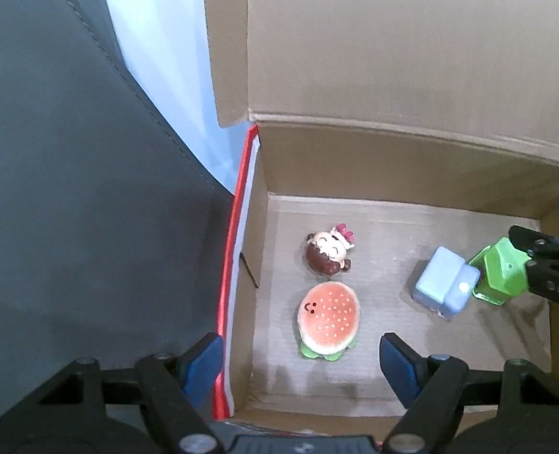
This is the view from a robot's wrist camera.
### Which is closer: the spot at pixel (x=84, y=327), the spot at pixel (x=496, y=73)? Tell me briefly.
Closer: the spot at pixel (x=84, y=327)

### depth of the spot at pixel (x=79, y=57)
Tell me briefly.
It's about 14.9 cm away.

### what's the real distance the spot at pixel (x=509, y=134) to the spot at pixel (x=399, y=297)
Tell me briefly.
Best guess: 17.1 cm.

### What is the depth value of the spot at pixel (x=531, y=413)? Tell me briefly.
About 5.4 cm.

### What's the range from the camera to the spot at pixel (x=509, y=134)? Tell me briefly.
Its depth is about 22.6 cm.

